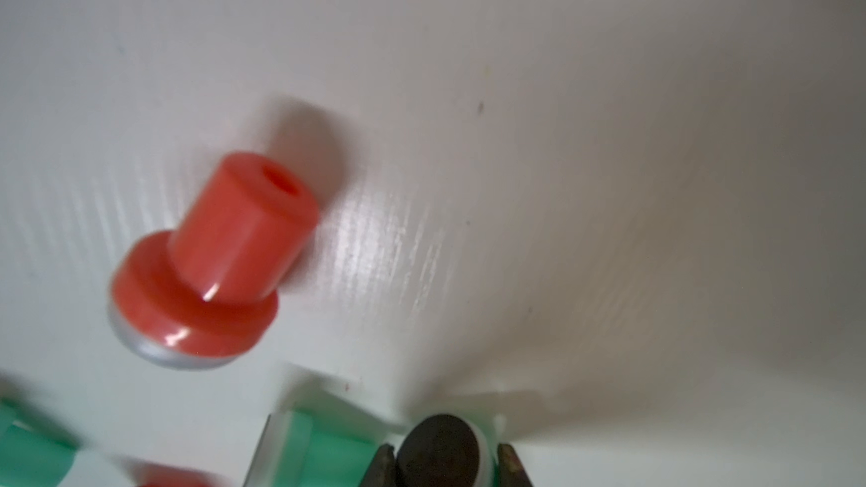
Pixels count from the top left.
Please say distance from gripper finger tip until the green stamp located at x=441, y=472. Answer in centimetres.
0.7 centimetres

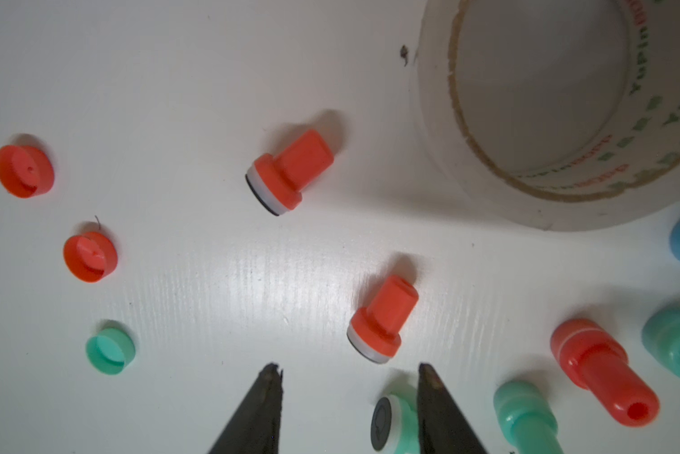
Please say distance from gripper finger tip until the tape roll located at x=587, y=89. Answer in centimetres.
14.4 centimetres

